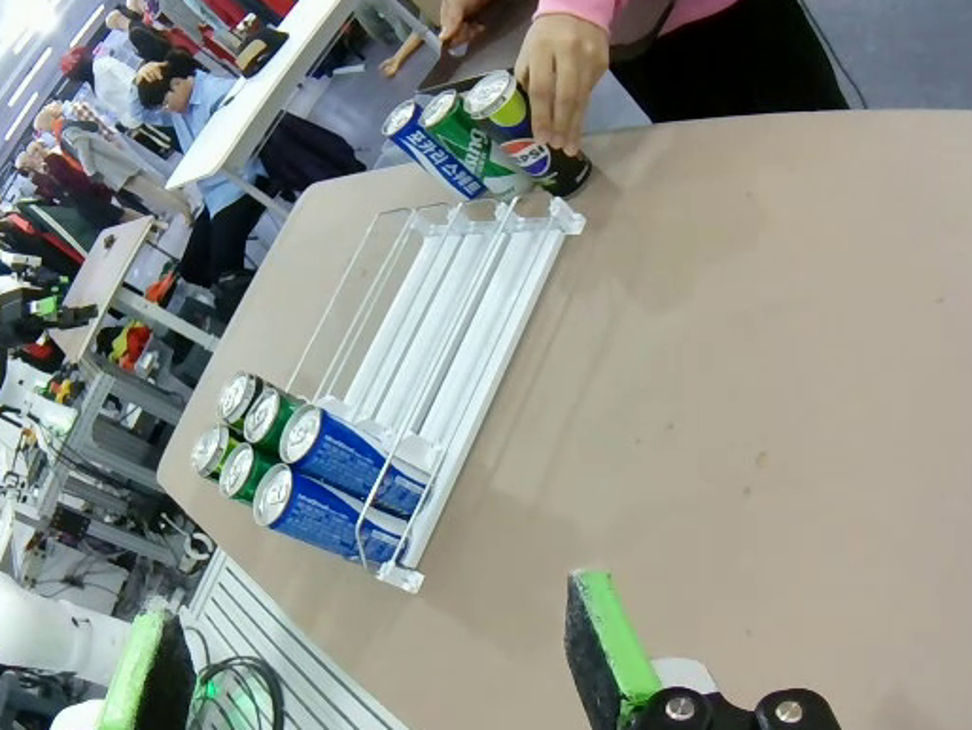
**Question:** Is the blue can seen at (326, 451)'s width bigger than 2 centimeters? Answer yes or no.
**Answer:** yes

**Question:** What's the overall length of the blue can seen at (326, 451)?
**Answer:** 14 centimeters

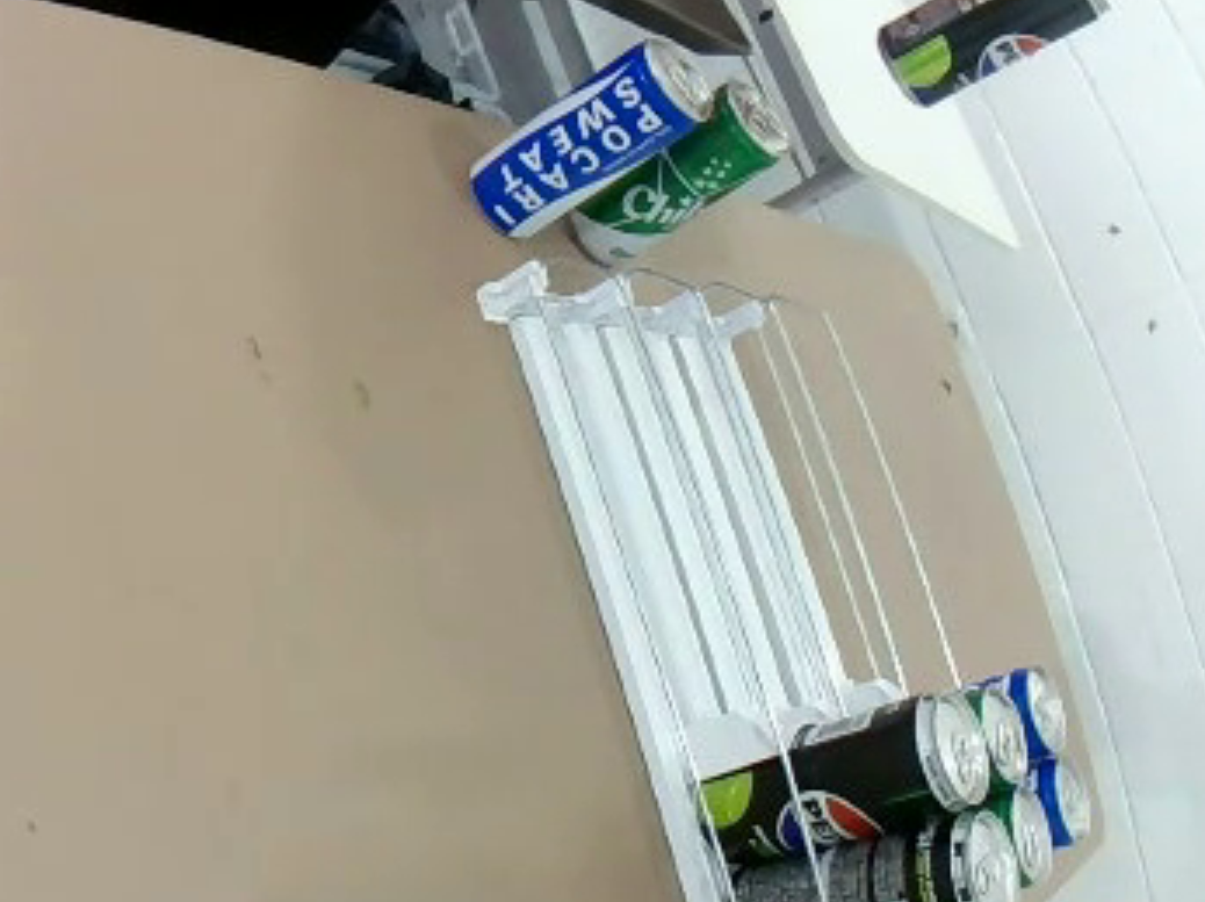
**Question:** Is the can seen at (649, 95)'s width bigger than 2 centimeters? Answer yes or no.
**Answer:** yes

